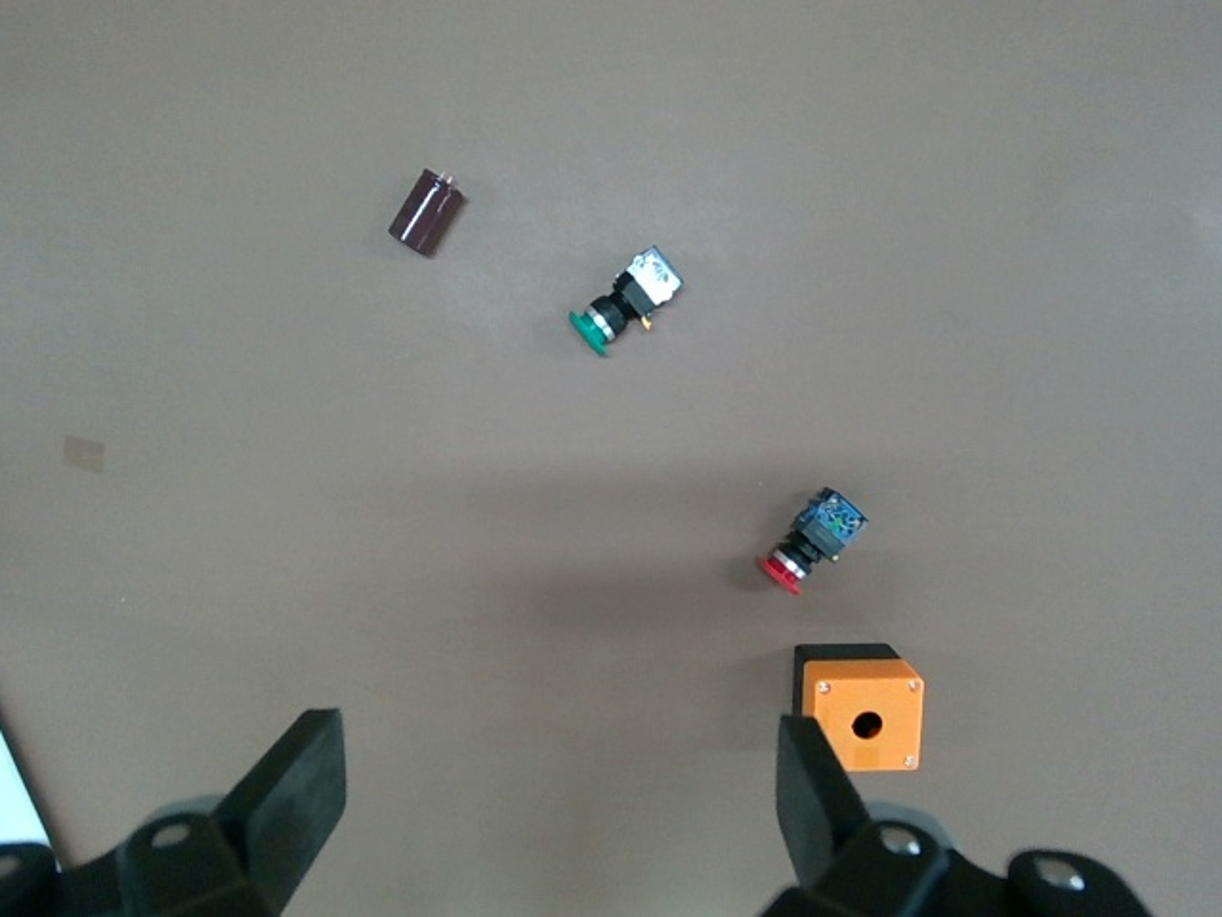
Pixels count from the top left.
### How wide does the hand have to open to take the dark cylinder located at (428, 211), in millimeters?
About 33 mm.

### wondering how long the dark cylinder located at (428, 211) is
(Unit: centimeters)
Maybe 5.3 cm.

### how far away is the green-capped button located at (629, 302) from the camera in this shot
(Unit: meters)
0.513 m.

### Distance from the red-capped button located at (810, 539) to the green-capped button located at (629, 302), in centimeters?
The distance is about 21.5 cm.

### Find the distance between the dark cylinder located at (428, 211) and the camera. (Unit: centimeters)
Somewhere near 50.3 cm.

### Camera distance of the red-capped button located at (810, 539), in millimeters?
Roughly 540 mm.

